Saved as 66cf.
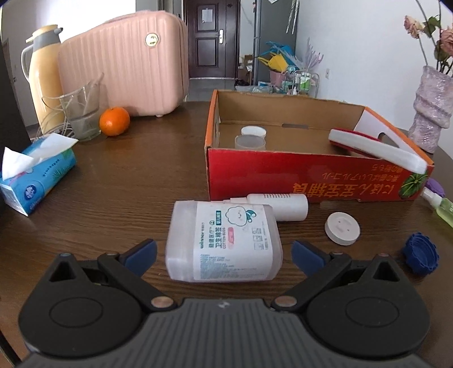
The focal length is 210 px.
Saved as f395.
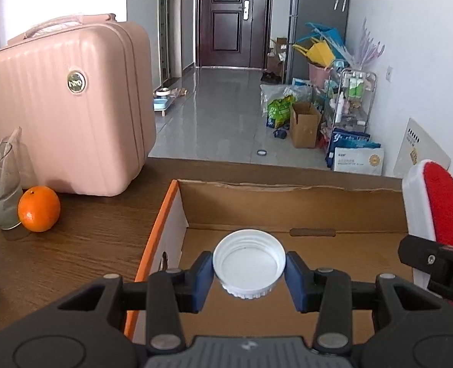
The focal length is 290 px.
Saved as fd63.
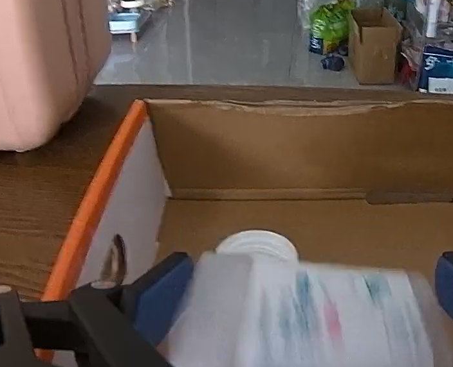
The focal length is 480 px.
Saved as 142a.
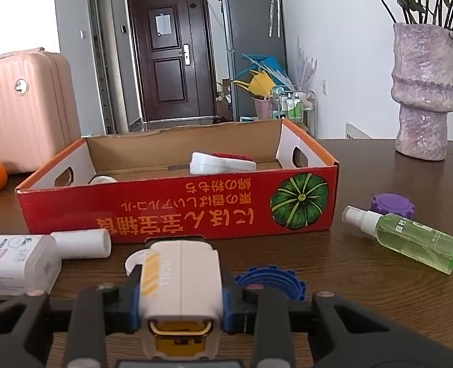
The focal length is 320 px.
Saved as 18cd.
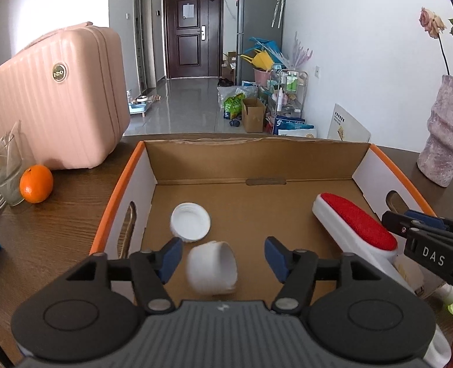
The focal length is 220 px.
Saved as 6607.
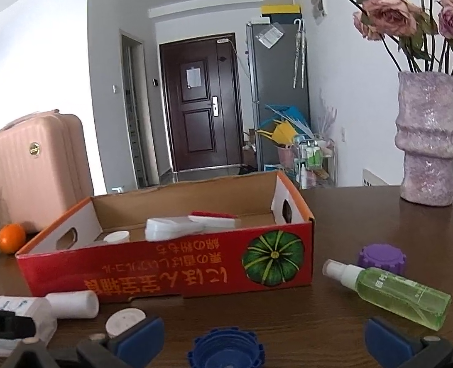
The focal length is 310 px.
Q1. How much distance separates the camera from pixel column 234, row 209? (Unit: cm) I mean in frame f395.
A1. Approx. 32.9 centimeters

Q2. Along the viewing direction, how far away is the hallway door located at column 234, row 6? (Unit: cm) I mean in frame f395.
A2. Approx. 382.1 centimeters

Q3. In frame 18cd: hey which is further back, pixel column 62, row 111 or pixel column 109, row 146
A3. Pixel column 109, row 146

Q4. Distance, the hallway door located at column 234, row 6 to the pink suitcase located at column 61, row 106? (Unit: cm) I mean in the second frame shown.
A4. Approx. 441.6 centimeters

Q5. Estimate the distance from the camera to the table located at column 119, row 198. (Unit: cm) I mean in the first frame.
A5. Approx. 24.2 centimeters

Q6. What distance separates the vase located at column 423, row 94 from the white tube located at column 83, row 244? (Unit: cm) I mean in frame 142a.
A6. Approx. 55.7 centimeters

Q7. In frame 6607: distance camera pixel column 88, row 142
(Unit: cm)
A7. Approx. 274.1 centimeters

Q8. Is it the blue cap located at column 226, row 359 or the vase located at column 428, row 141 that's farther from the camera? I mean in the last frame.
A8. The vase

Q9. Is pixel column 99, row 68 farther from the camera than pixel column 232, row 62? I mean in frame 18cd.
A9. No

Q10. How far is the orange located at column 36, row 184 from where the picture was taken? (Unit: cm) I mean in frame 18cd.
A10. Approx. 23.8 centimeters

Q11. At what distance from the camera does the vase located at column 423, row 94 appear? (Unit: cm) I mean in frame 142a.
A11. Approx. 46.9 centimeters

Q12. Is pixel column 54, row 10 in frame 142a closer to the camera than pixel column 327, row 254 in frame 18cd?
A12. No

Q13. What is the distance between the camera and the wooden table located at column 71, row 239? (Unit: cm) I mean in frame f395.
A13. Approx. 32.9 centimeters

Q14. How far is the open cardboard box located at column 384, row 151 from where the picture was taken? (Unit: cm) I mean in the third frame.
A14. Approx. 27.4 centimeters

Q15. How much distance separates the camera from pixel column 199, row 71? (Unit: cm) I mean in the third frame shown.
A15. Approx. 231.8 centimeters

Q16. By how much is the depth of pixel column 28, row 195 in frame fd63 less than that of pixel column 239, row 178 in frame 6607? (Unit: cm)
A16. 17.6 centimeters

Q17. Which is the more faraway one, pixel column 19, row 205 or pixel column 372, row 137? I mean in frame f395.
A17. Pixel column 372, row 137

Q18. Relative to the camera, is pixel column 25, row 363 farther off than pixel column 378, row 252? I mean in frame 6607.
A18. No

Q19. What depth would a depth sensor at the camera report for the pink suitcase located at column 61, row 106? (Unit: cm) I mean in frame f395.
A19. Approx. 30.3 centimeters

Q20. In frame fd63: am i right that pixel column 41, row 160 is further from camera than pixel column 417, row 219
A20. Yes

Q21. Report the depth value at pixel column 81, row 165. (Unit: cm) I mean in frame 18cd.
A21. Approx. 30.5 centimeters

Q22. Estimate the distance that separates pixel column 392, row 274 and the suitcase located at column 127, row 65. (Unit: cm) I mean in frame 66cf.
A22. Approx. 48.3 centimeters

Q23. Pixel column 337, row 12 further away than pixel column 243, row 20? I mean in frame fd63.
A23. No

